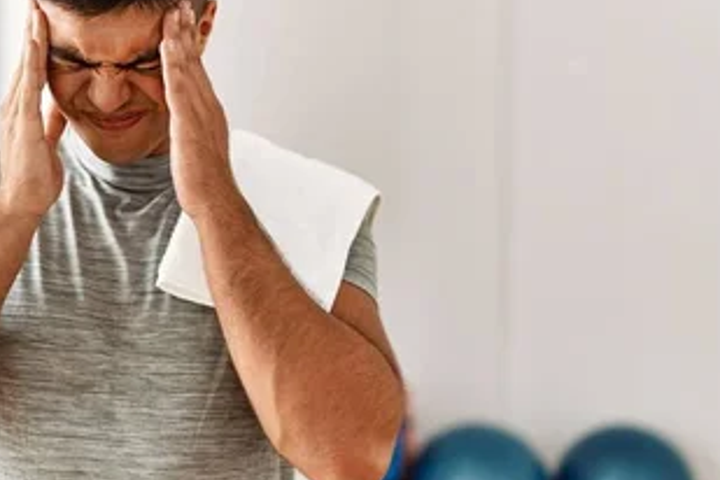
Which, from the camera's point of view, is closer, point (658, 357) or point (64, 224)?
point (64, 224)

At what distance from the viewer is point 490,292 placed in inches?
190

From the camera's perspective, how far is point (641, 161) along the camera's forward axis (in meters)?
4.66

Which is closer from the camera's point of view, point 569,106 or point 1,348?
point 1,348

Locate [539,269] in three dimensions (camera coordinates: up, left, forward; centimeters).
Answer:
(-10, -59, 480)

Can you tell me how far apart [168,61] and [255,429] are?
0.30m

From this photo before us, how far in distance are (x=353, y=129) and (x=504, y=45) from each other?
30.5 inches

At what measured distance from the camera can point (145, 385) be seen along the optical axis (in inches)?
44.9

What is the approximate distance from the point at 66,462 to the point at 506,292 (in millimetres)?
3784

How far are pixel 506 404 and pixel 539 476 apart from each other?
18.7 inches

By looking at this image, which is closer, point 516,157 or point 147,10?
point 147,10

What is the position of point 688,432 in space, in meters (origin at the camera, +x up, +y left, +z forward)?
(-0.62, -1.05, 4.66)

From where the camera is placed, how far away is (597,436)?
4.50m

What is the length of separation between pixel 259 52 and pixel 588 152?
149 centimetres

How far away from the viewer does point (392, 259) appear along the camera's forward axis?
15.2 ft

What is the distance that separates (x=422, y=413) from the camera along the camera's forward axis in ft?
16.1

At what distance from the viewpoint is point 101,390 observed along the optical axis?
114 centimetres

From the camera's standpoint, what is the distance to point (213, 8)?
1215 millimetres

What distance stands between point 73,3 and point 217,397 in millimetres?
332

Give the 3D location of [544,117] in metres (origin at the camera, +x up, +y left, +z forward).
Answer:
(0.40, -0.60, 4.77)

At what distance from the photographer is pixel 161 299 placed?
1164mm
